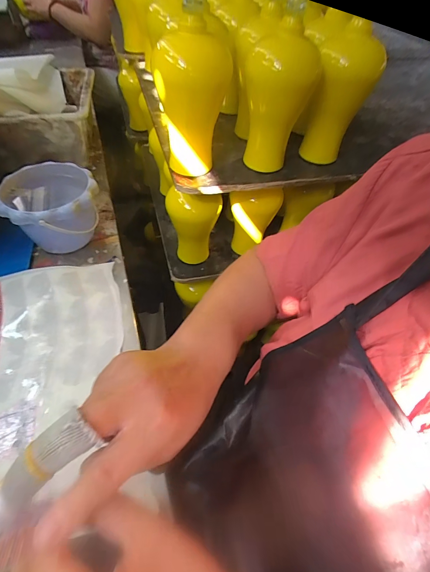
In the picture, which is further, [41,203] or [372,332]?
[41,203]

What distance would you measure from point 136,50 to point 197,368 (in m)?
1.052

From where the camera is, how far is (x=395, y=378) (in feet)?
0.696

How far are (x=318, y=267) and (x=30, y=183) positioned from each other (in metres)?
0.540

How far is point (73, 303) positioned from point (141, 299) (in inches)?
25.90

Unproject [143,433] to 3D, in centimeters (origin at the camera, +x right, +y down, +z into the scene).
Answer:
(-4.3, 9.0, 18.8)

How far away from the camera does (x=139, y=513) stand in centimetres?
19.0

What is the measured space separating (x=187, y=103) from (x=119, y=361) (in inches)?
13.36

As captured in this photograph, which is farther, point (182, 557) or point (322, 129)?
point (322, 129)

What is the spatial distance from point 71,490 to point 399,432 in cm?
19.8

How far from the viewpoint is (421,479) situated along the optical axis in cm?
17.9

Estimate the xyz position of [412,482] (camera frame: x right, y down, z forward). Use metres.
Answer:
(0.117, 0.116, 0.182)

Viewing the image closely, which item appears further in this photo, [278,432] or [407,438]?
[278,432]

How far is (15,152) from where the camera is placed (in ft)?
2.295

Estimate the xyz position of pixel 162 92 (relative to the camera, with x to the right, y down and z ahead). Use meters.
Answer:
(-0.064, -0.235, 0.373)

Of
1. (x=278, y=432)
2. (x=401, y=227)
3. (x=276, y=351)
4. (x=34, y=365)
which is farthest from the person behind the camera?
(x=34, y=365)

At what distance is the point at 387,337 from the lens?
0.219 metres

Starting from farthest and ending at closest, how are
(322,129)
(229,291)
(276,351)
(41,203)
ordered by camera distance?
(41,203) > (322,129) > (229,291) > (276,351)

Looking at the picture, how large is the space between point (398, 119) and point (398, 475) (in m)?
0.782

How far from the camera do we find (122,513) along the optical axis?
18.8cm

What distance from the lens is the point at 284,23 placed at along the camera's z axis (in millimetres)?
387

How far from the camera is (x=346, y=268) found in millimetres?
250

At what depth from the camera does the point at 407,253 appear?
0.709ft
